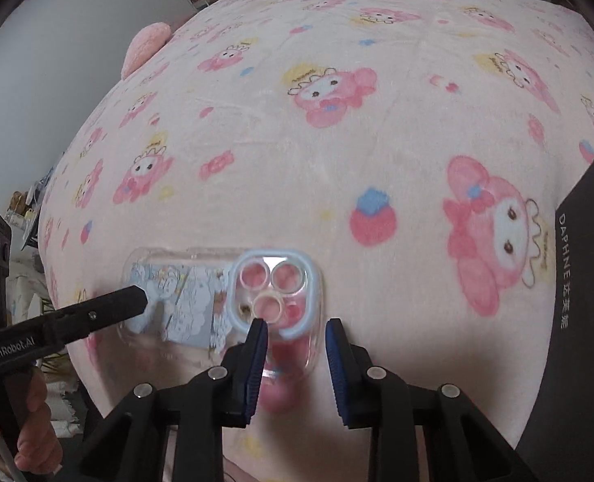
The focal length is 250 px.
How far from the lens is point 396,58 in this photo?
0.583 ft

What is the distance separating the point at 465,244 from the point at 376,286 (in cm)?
5.3

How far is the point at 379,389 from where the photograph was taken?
67mm

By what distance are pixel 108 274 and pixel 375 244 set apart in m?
0.23

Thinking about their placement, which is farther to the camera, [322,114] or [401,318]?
[322,114]

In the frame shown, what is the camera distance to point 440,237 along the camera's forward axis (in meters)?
0.12

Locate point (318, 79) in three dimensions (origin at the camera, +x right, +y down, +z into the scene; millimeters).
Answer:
(20, -148, 195)

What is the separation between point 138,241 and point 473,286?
0.802 feet

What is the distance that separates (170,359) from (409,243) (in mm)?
166

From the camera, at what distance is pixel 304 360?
116 millimetres

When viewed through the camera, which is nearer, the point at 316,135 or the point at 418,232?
the point at 418,232

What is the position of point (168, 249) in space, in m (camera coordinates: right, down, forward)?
(-0.097, 0.005, 0.173)

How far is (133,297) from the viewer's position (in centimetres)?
13.0

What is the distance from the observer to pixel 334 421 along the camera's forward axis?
0.10 m

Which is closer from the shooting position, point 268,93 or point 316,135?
point 316,135

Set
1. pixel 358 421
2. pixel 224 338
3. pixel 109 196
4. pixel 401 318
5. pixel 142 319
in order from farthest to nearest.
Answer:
pixel 109 196, pixel 142 319, pixel 224 338, pixel 401 318, pixel 358 421

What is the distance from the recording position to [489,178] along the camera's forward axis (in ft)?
0.38

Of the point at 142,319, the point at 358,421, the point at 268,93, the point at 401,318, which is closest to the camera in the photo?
the point at 358,421

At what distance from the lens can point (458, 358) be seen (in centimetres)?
9.2

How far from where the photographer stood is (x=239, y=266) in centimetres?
14.6

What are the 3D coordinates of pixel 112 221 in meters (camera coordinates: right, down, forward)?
(-0.194, -0.025, 0.213)

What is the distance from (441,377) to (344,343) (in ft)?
0.18

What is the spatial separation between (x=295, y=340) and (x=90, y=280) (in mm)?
232
